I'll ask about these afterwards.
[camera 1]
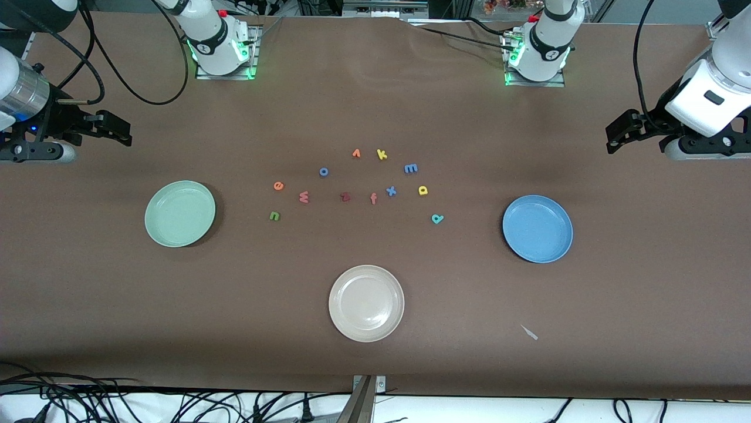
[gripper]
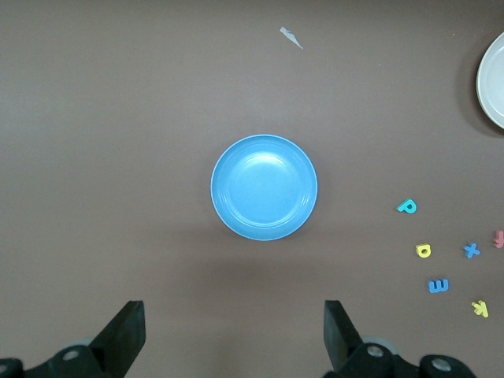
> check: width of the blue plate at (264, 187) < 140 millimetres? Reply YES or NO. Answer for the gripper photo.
NO
